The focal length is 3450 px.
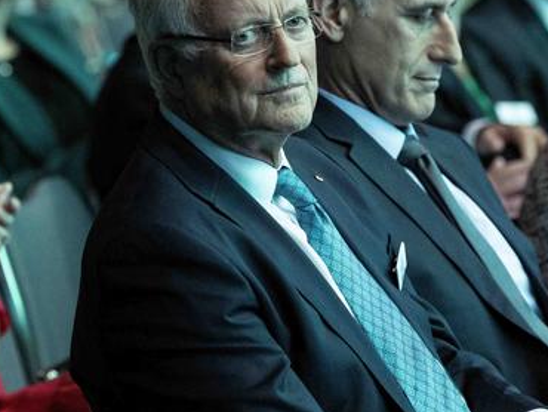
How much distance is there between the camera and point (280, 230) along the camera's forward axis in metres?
4.95

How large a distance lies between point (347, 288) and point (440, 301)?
744 millimetres

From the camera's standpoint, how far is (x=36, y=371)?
707 cm

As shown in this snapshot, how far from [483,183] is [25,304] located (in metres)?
1.02

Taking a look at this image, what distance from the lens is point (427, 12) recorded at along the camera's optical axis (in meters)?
6.14

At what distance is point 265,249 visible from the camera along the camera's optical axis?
4832 mm

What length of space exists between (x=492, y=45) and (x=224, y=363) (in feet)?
17.3

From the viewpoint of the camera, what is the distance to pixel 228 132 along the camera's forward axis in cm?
504

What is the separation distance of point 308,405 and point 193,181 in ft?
1.41

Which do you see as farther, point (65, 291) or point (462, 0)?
point (462, 0)

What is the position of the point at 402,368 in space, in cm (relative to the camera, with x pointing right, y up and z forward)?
(19, -24, 514)

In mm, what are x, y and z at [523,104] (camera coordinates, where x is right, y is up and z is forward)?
(673, 274, 9305)

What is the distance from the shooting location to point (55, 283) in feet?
23.8

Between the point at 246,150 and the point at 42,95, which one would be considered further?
the point at 42,95

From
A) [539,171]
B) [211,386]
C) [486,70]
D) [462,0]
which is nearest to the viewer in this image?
[211,386]

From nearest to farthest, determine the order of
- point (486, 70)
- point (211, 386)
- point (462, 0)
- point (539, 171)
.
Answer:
point (211, 386) < point (539, 171) < point (486, 70) < point (462, 0)

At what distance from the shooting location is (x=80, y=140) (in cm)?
1035

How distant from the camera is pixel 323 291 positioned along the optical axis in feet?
16.2

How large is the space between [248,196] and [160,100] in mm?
271

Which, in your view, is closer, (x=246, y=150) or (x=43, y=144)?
(x=246, y=150)

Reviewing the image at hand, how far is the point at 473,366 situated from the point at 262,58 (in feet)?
2.62

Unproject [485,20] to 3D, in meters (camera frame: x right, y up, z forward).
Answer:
(0.61, 0.54, 9.99)

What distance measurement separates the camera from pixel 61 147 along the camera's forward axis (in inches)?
399
